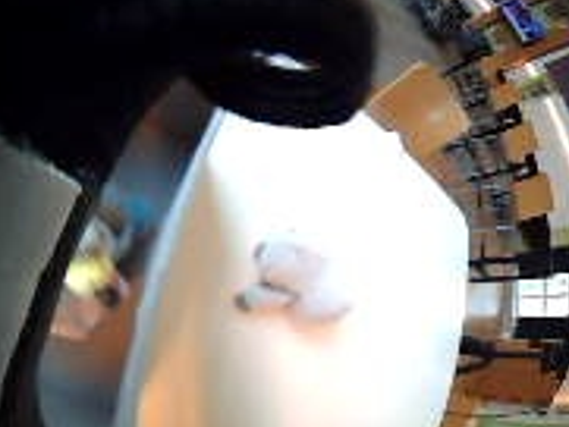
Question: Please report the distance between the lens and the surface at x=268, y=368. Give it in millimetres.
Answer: Roughly 282 mm from the viewpoint.

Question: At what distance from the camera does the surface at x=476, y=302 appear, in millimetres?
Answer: About 1944 mm from the camera.

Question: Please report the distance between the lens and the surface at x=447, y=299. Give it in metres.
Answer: Looks like 0.554 m.

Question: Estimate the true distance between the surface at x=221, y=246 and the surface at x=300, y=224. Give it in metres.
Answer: Best guess: 0.126 m.

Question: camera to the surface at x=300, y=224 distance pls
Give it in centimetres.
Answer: About 35.9 cm.

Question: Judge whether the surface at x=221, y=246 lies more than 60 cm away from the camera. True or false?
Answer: false

